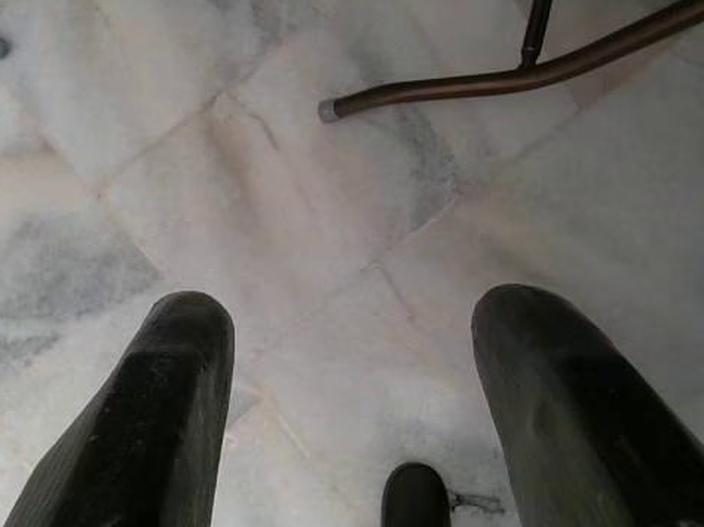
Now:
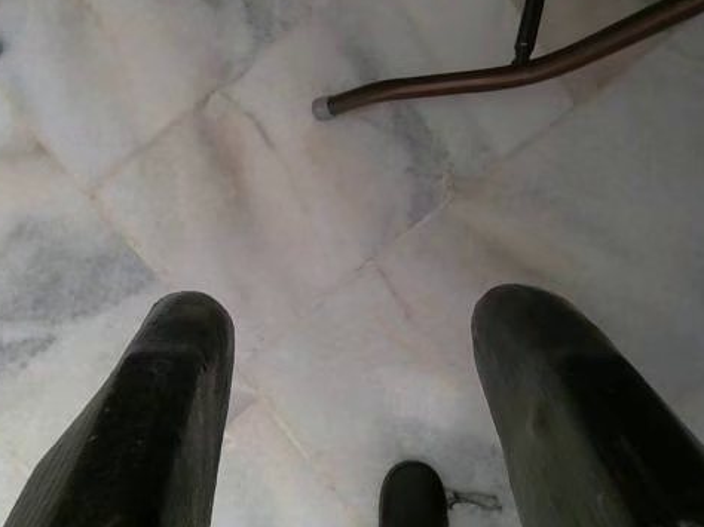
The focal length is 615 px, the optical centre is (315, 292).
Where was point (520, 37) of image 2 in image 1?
[526, 42]
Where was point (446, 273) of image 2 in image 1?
[450, 276]
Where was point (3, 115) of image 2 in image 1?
[11, 113]
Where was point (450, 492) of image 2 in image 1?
[453, 494]
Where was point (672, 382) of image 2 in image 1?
[674, 386]
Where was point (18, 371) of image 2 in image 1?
[22, 369]
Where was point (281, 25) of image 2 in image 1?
[288, 28]
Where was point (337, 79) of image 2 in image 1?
[344, 82]
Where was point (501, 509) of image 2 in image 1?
[503, 512]
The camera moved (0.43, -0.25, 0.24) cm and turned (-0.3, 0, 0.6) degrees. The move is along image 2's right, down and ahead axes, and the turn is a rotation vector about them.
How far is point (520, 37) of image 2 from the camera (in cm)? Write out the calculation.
In image 1: (526, 42)
Lens distortion: small
Without the rotation = (526, 42) rotated by (0.3, 0, -0.6) degrees = (524, 36)
Disparity in x = 524 - 520 = 4 px, too small to triangulate
Depth ≈ 54.8 cm
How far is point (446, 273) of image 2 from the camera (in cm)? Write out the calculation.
In image 1: (450, 276)
Lens distortion: small
Without the rotation = (450, 276) rotated by (0.3, 0, -0.6) degrees = (450, 271)
Disparity in x = 450 - 446 = 4 px, too small to triangulate
Depth ≈ 65.7 cm
